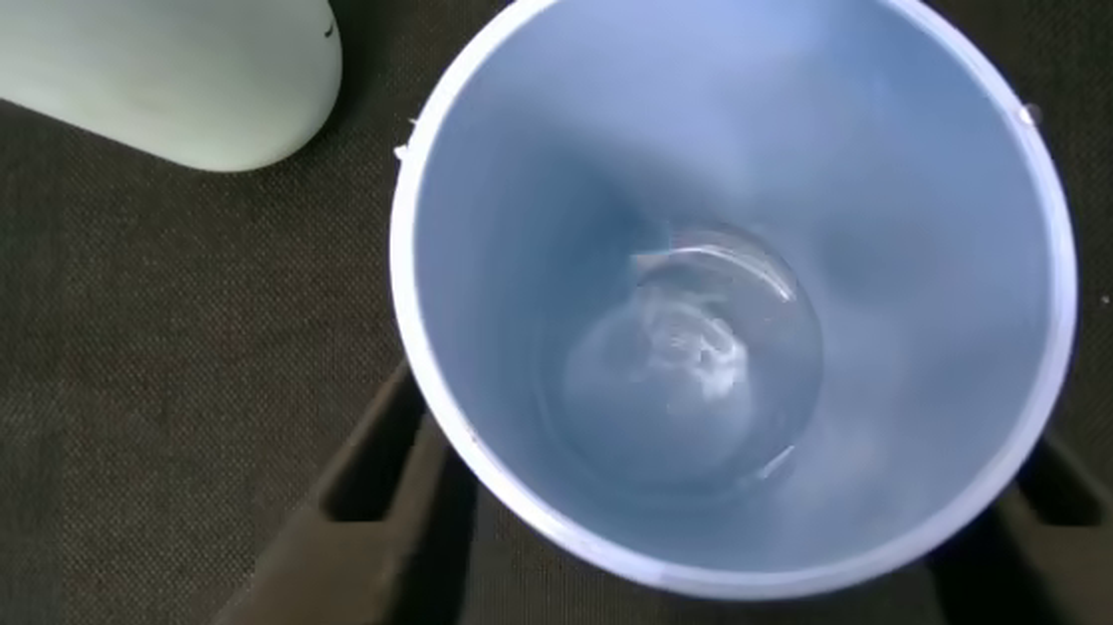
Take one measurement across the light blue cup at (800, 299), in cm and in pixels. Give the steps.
Real size ≈ 7.3 cm
Opposite edges: (395, 299), (1074, 299)
Size in the image = 1074 - 395 = 679 px
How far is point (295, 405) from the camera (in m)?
0.188
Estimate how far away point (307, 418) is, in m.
0.187
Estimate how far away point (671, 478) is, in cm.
13.5
